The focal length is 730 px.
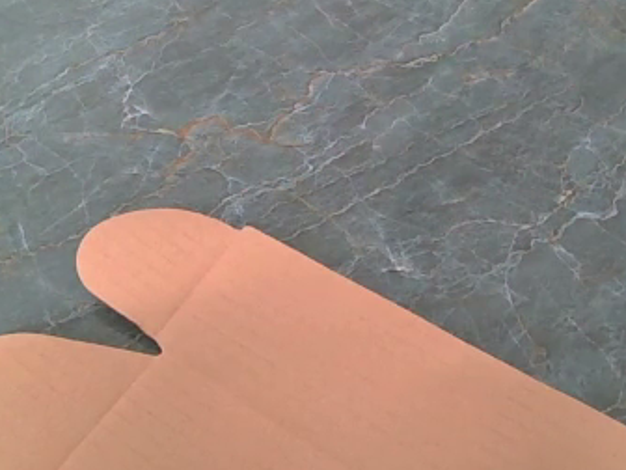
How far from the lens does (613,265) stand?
19.9cm

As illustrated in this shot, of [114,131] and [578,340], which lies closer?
[578,340]

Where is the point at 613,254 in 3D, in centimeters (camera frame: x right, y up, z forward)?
(8.3, -0.5, 20.1)

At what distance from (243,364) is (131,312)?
1.31 inches

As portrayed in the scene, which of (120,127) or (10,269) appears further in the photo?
(120,127)

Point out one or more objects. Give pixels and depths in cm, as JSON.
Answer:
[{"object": "sheet", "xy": [326, 465], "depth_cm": 16.6}]

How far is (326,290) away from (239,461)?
0.163 ft

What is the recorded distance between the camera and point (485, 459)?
16.6 cm

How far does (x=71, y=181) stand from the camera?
0.722ft

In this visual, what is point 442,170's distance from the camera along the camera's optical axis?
0.221m

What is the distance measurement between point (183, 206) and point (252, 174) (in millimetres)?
23

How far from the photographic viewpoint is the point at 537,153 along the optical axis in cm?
22.5

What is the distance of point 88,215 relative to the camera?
0.212m

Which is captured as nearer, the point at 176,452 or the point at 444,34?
the point at 176,452

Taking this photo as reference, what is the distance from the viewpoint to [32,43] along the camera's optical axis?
0.860 ft

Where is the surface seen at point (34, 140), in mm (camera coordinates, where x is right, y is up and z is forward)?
(-89, 30, 231)

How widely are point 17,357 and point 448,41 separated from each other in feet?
0.579

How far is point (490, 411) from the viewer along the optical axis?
17.3 centimetres
